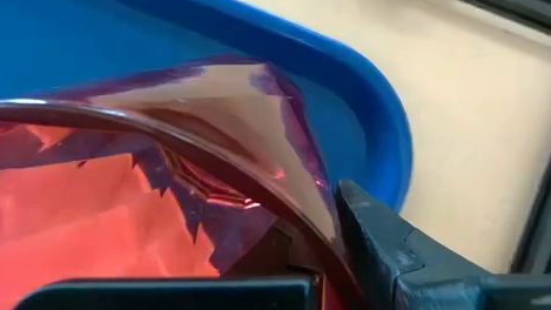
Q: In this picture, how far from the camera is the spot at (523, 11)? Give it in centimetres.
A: 22.1 centimetres.
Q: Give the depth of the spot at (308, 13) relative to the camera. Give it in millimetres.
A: 237 millimetres.
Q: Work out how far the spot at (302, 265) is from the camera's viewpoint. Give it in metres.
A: 0.062 metres.
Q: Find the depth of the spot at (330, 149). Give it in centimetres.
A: 22.8 centimetres.
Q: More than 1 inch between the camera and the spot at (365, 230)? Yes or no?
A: Yes.
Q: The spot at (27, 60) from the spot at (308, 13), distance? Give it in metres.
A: 0.178 metres.
